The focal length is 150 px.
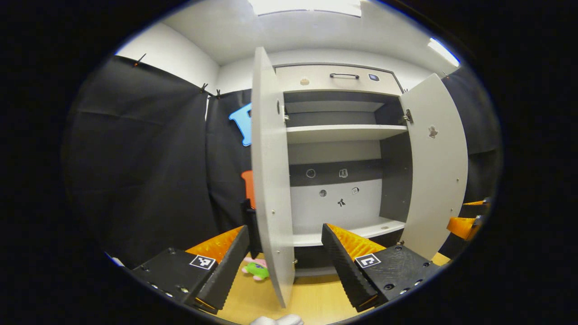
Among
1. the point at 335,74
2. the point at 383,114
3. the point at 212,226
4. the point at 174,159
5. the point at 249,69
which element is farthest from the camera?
the point at 249,69

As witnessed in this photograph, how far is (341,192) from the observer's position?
1.978 feet

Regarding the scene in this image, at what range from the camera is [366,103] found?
1.566 feet

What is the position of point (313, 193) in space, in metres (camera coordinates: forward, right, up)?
(0.610, 0.116, -0.140)

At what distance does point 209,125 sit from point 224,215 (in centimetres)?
69.7

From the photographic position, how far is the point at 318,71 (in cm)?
34.8

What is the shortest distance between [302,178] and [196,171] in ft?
2.17

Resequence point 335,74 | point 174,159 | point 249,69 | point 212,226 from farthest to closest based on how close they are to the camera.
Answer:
point 249,69 > point 212,226 > point 174,159 > point 335,74

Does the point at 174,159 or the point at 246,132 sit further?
the point at 246,132

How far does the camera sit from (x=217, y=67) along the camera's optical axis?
1.25 meters

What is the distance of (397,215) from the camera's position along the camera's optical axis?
43.6 cm

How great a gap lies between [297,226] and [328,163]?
353 mm

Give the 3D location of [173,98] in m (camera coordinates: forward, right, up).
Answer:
(0.591, -0.697, 0.464)

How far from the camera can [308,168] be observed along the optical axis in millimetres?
608

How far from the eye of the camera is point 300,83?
0.35m

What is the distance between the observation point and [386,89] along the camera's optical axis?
0.33 meters

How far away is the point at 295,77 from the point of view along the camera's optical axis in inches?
13.90

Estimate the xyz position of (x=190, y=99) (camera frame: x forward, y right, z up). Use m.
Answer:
(0.717, -0.651, 0.505)

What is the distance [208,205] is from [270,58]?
98.1 centimetres

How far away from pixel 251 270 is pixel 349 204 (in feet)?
1.83

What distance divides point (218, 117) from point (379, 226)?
45.18 inches

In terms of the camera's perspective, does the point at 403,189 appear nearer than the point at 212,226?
Yes

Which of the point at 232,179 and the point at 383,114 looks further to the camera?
the point at 232,179
